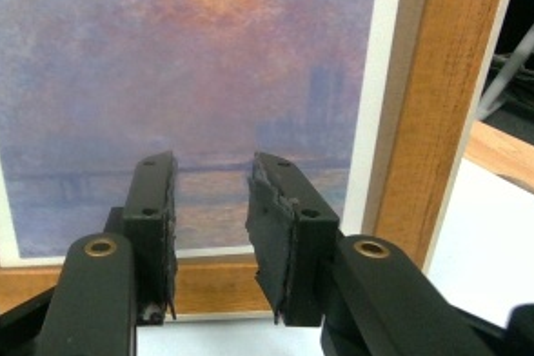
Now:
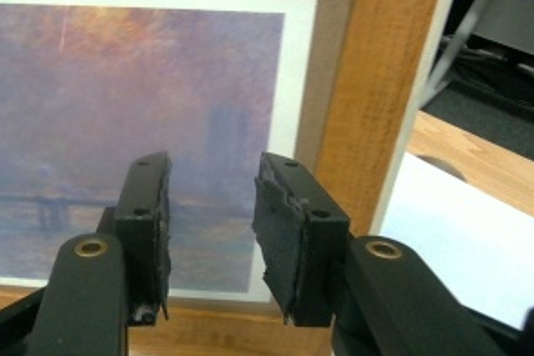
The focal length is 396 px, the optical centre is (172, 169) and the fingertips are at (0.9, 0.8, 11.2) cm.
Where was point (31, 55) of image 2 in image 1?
[150, 30]
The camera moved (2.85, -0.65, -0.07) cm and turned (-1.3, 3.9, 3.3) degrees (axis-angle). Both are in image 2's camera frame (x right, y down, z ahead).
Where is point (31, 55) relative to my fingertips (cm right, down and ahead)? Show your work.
Same point in image 1: (150, 30)
Lens distortion: small
With the camera's turn undone = (150, 30) rotated by (1.3, -3.9, -3.3) degrees = (114, 21)
Parallax in x = 114 − 31 = 83 px
Pixels from centre = 114 − 172 = -58 px
Depth = (focal length × move right − pixels from centre × move ahead) / parallax = (396 × 2.85 − (-58) × (-0.07)) / 83 = (1128.6 − 4.06) / 83 = 1124.54 / 83 = 13.5 cm
Right of the camera = (x − centre x) × depth / focal length = (31 − 172) × 13.5 / 396 = -4.8 cm
Down from the camera = (y − centre y) × depth / focal length = (55 − 169) × 13.5 / 396 = -3.9 cm
Offset = (right, down, depth) − fingertips = (-4.8, -3.9, 13.5) − (0.9, 0.8, 11.2) = (-5.7, -4.7, 2.3) cm
Between the fingers? no
